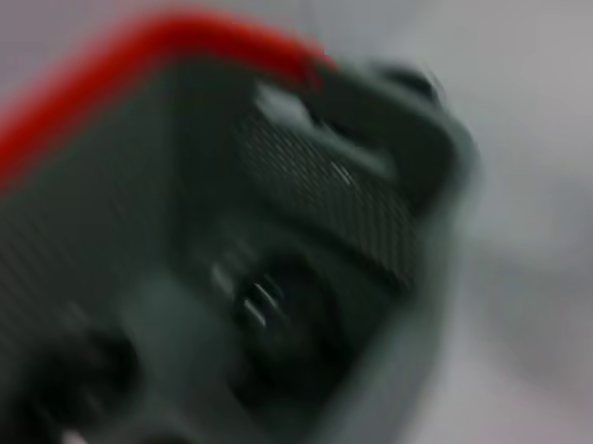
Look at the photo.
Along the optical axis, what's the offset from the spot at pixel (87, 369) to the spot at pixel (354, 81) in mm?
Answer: about -60 mm
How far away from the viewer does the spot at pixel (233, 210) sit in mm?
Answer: about 519 mm
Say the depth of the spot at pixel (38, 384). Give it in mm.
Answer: about 447 mm
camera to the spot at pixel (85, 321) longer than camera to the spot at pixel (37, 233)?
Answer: yes
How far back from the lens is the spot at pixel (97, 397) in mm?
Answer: about 409 mm
